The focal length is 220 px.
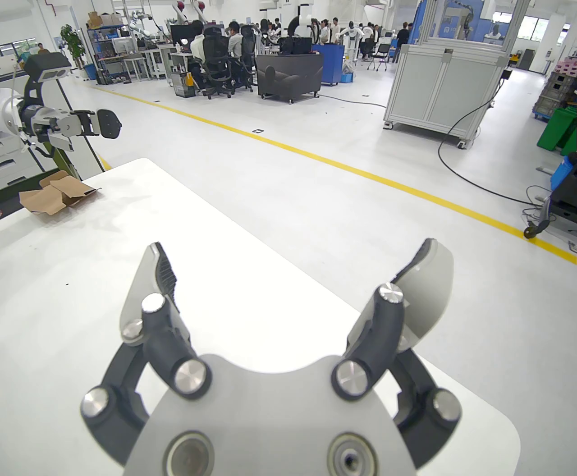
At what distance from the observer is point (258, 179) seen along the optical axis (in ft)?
5.700

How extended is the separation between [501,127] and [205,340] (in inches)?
178.62

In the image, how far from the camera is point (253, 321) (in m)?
0.310

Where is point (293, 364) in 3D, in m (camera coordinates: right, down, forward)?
(0.012, 0.178, 0.268)

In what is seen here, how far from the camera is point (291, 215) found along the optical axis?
141.7cm

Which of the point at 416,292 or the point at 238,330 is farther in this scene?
the point at 238,330

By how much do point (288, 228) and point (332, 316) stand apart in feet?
3.363

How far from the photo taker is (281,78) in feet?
8.826

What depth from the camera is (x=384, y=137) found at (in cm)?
243.6

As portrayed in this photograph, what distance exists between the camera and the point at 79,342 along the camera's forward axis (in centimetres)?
28.3

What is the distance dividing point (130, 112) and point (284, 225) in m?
2.854

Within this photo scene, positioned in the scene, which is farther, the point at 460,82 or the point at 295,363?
the point at 460,82

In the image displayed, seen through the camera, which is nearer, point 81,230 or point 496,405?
point 81,230

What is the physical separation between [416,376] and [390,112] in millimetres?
2824

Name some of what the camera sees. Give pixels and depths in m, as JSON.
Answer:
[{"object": "carton", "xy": [56, 194], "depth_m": 0.485}]

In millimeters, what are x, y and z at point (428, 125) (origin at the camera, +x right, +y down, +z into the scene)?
(1515, -1060, 2167)

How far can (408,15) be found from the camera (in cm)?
451.9

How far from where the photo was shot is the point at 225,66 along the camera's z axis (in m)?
2.773
